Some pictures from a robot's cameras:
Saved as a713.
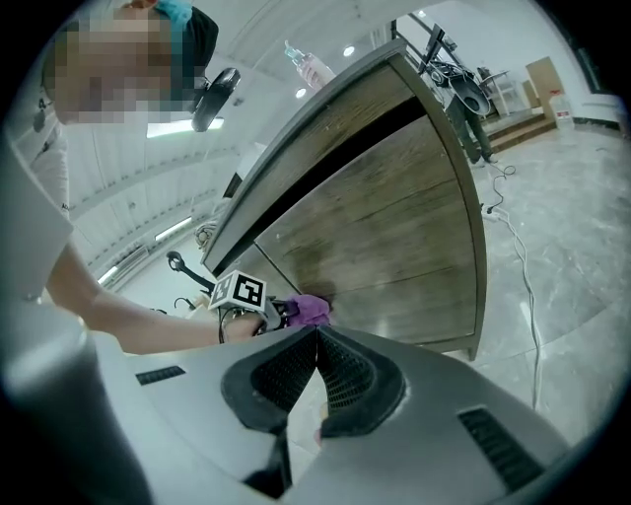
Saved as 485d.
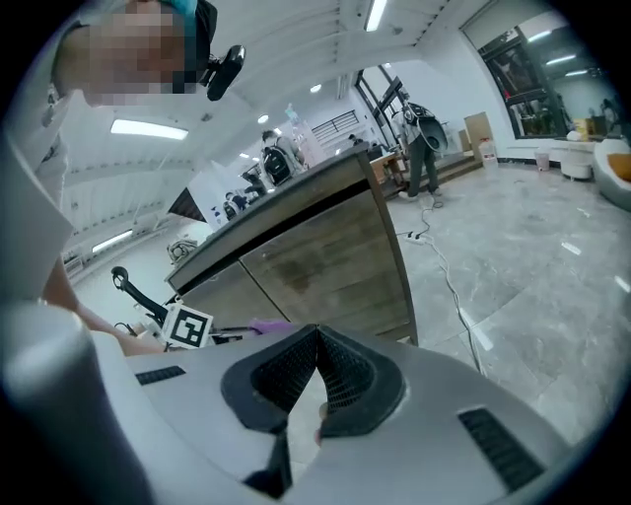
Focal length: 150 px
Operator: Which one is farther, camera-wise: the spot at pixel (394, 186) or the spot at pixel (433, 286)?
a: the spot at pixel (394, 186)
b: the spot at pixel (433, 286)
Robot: a
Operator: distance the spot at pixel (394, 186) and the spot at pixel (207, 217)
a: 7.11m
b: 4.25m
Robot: b
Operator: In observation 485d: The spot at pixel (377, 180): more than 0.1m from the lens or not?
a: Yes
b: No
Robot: a
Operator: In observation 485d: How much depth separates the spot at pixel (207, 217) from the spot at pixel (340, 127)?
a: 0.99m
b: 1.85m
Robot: b
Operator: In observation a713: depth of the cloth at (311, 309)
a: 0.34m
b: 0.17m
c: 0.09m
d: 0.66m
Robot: a
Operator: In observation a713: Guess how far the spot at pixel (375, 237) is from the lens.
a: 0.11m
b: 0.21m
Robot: b
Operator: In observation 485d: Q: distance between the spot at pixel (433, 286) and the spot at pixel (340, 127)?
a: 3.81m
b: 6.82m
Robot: b
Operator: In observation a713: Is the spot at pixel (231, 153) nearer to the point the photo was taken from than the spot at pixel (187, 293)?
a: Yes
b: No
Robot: a
